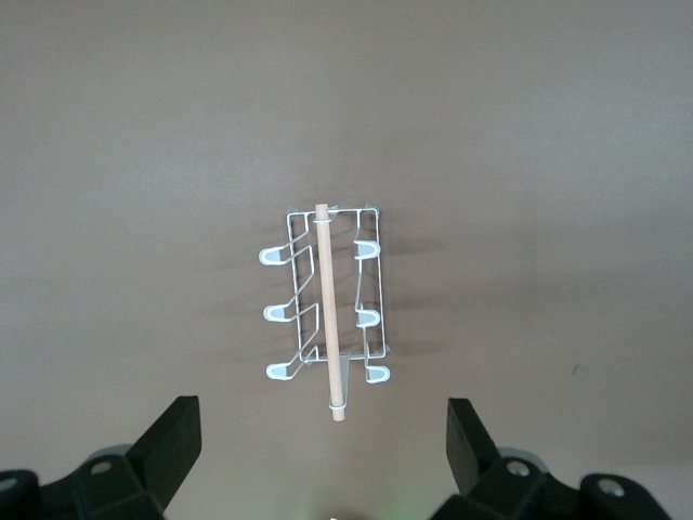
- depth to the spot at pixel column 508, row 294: 63.8 cm
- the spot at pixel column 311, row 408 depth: 67.9 cm
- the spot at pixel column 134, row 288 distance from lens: 65.5 cm
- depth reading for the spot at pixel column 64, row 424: 69.6 cm
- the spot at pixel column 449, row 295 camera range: 64.1 cm
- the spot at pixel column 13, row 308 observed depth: 66.6 cm
